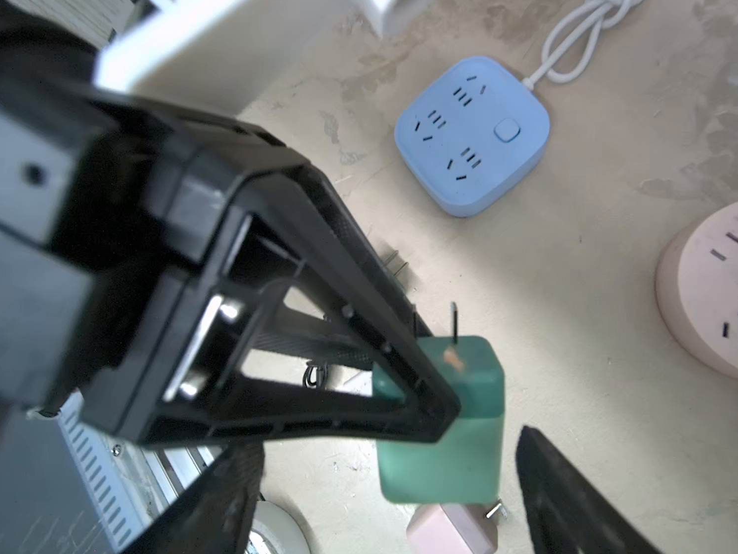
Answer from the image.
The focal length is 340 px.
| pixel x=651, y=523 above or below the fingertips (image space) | Below |
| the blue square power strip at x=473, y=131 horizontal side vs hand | Right |
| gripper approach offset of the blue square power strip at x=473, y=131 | 0.204 m |
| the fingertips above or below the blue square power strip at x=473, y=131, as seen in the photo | Below |
